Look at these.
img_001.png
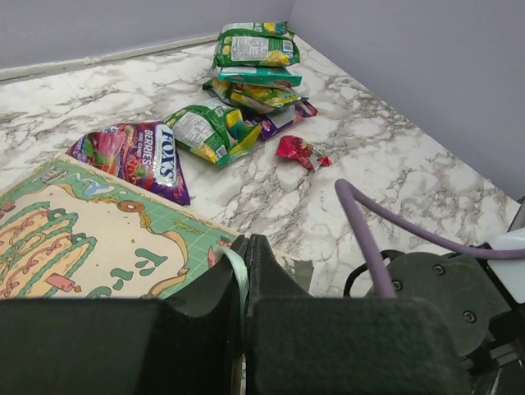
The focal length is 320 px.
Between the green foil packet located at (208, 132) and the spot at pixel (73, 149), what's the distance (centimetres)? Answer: 17.9 centimetres
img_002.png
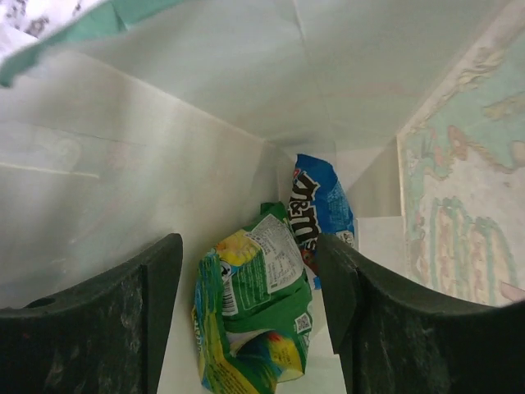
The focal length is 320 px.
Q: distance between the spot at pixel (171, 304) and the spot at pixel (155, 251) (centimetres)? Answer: 2.6 centimetres
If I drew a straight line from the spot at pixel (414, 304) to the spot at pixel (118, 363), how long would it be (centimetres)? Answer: 7.2 centimetres
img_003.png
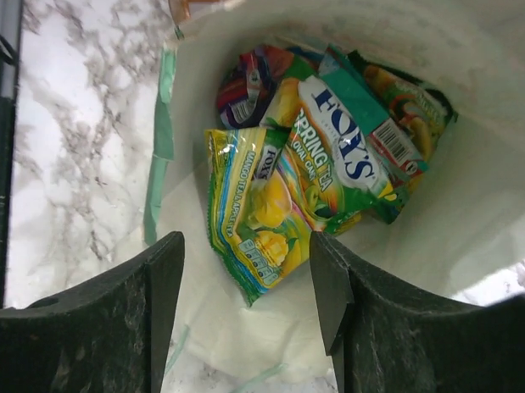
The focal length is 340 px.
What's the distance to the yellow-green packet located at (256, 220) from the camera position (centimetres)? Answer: 23.3 centimetres
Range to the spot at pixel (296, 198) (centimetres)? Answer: 22.7 centimetres
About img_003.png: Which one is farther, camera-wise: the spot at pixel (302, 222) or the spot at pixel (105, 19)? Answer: The spot at pixel (105, 19)
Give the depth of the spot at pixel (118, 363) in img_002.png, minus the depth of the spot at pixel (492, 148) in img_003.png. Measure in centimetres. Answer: -14.0 centimetres
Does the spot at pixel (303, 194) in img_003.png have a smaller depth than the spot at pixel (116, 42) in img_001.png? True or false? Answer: True
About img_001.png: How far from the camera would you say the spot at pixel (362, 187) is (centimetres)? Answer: 56.2 centimetres
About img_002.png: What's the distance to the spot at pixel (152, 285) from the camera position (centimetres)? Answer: 10.6 centimetres
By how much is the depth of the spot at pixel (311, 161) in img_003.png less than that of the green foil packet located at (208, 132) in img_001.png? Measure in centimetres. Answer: 24.6 centimetres
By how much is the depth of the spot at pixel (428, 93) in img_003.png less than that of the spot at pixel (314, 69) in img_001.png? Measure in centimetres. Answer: 48.5 centimetres
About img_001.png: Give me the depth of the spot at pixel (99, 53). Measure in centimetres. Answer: 59.7 centimetres
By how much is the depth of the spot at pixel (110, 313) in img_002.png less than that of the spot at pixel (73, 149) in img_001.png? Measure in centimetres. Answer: 32.9 centimetres
